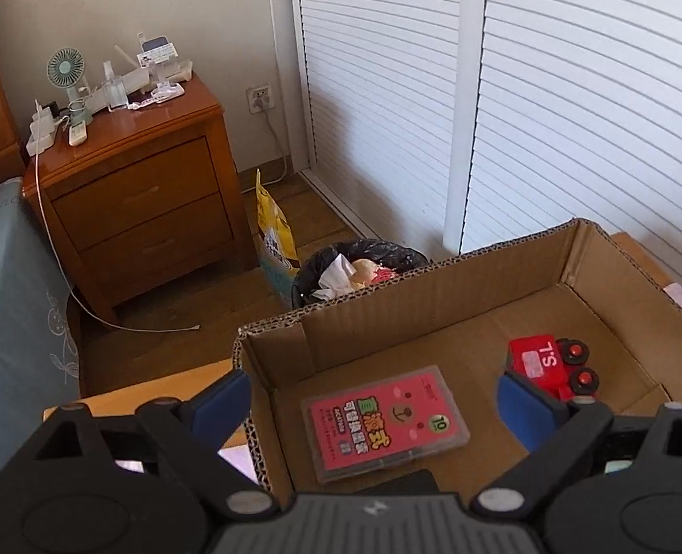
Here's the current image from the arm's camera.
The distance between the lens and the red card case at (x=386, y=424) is 23 centimetres.
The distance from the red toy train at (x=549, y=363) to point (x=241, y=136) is 129 centimetres.
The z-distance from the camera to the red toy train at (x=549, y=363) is 23 centimetres.
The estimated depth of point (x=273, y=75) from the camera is 124 centimetres.
